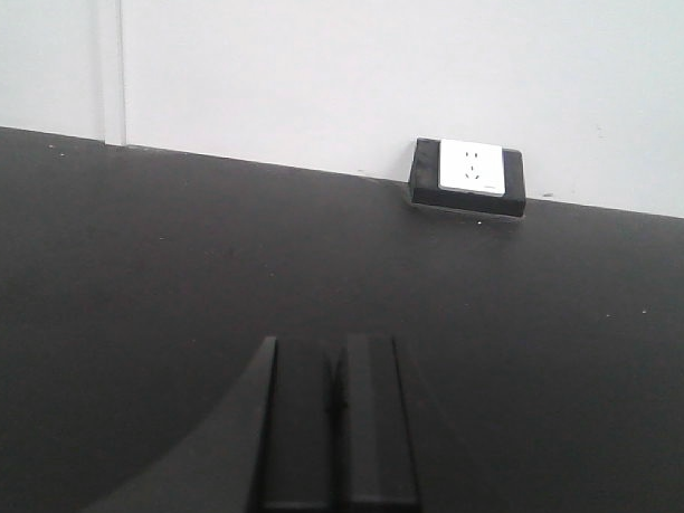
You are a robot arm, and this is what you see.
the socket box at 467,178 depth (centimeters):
73.6
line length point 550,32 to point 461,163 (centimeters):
20.0
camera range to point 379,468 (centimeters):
8.1
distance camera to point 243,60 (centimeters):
74.7
